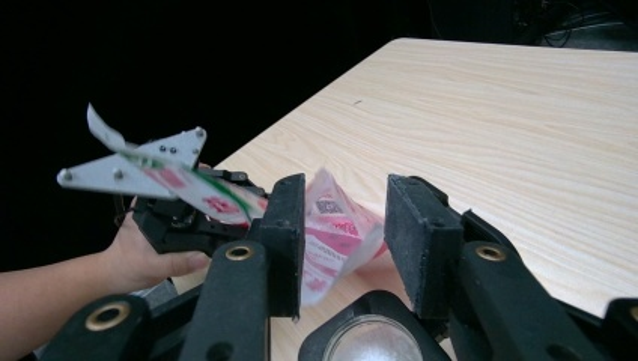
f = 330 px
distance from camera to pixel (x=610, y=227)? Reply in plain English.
Around 263 mm.
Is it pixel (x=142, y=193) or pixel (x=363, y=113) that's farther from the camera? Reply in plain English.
My answer is pixel (x=363, y=113).
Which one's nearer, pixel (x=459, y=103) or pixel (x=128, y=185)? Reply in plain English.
Pixel (x=128, y=185).
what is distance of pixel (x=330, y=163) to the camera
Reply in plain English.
450 mm from the camera.
